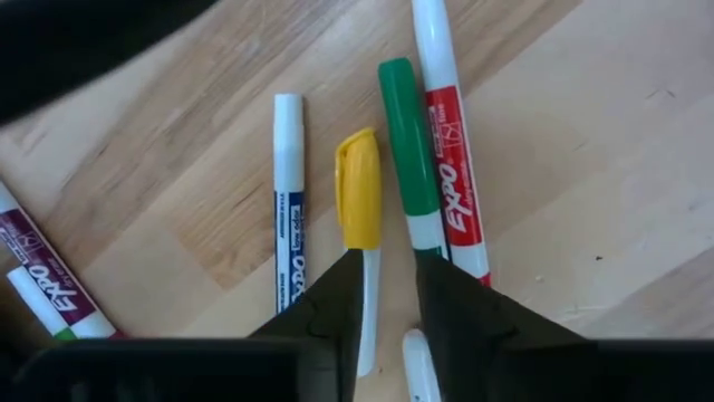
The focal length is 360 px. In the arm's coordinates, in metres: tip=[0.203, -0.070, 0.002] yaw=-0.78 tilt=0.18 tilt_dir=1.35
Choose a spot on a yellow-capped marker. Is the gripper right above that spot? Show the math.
Yellow-capped marker: at (359, 212)
Spot straight below the gripper: (393, 250)
Error right in the image ≈ -0.011 m
Error up in the image ≈ 0.015 m
Image right, in the arm's axes = (cos(yaw), sin(yaw)) = (cos(-0.78), sin(-0.78)) = (0.711, -0.703)
Image up, in the arm's axes = (-sin(yaw), cos(yaw)) = (0.703, 0.711)
Move = error right × image right + error up × image up = -0.011 × (0.711, -0.703) + 0.015 × (0.703, 0.711) = (0.003, 0.018) m
Goal = tip + move = (0.203, -0.070) + (0.003, 0.018) = (0.206, -0.052) m
Length of the move = √(0.003² + 0.018²) = 0.018 m
Lined up (within 0.02 m)? 0.018 < 0.02, so yes
